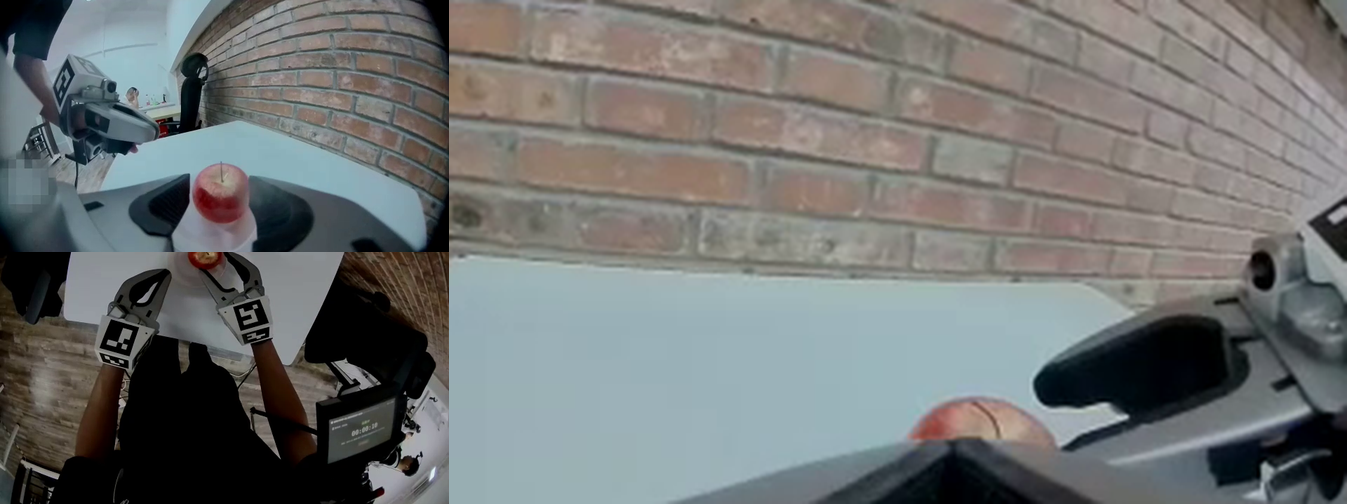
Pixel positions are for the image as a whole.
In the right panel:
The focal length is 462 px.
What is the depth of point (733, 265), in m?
0.465
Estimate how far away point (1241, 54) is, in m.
0.789
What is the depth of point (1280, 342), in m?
0.153
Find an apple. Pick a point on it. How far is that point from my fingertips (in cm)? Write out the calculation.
Where the fingertips would meet: at (986, 443), depth ≈ 11.0 cm
Apple: at (976, 425), depth ≈ 19.5 cm
Ahead = object depth - fingertip depth = 19.5 - 11.0 = 8.5 cm
Right of the fingertips ≈ 0.2 cm
Down from the fingertips ≈ 3.3 cm
Total distance = √(ahead² + right² + down²) = √(8.5² + 0.2² + 3.3²) = 9.1 cm
